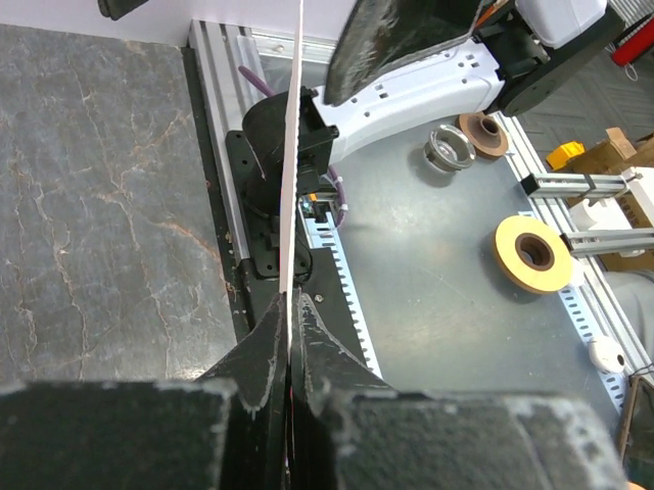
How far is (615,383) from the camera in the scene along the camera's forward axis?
0.628 metres

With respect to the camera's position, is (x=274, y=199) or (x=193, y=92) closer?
(x=274, y=199)

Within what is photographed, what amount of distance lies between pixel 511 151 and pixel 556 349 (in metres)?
0.353

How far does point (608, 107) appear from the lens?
2.991 meters

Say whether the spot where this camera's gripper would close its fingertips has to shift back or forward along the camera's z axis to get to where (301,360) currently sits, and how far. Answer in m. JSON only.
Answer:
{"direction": "back", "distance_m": 0.061}

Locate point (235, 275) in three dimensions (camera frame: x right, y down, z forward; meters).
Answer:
(-0.100, 0.033, 0.476)

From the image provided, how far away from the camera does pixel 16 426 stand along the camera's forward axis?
0.030 m

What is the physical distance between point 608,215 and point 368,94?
60.4 centimetres

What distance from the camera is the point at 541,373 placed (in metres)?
0.579

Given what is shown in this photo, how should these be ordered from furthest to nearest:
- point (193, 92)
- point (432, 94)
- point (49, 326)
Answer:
1. point (193, 92)
2. point (432, 94)
3. point (49, 326)

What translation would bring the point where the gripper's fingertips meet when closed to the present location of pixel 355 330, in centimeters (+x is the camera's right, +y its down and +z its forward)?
(4.2, 7.6, 34.3)

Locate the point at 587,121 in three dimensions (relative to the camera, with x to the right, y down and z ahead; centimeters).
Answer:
(156.7, -74.5, 276.7)

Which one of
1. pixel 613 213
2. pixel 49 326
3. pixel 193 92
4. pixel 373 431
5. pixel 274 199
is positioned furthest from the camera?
pixel 613 213

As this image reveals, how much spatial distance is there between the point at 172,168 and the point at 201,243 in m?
0.100

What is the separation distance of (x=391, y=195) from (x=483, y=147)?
219 mm

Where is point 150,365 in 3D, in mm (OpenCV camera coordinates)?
(-160, 110, 389)

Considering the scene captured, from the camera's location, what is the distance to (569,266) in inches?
25.47

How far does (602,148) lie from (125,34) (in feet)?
7.498

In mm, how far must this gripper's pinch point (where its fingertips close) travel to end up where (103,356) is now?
304

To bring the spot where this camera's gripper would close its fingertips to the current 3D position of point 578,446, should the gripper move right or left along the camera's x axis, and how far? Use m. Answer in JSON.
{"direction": "right", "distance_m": 0.030}

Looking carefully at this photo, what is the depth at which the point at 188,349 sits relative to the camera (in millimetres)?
411

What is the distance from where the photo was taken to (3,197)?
15.76 inches

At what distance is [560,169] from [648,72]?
2.074 metres

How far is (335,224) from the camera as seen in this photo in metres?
0.554

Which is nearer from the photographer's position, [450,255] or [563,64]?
[563,64]

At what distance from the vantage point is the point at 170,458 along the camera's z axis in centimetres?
2.9

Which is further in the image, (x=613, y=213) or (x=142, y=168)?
(x=613, y=213)
